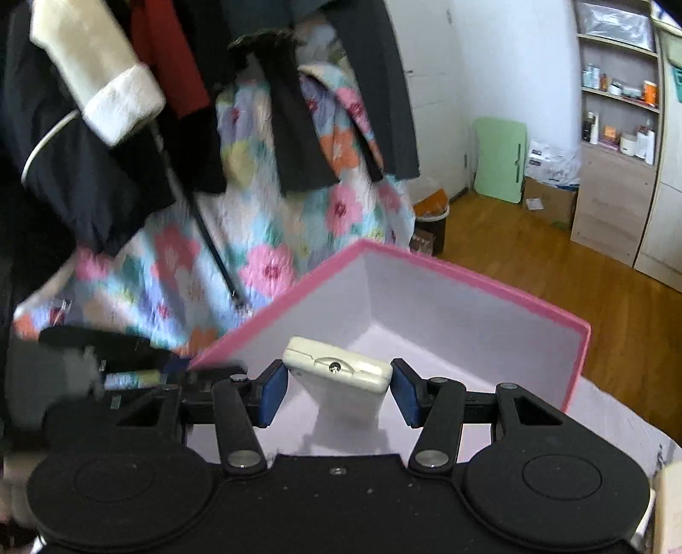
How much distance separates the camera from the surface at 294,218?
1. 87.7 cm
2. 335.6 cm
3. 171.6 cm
1
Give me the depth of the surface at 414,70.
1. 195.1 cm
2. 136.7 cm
2
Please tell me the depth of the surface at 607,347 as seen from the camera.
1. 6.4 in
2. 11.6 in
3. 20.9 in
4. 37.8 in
4
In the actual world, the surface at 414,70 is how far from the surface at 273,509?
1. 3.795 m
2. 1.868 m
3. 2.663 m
2
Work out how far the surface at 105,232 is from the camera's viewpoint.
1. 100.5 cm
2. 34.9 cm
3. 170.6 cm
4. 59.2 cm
2
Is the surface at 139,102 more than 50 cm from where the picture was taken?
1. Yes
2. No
2
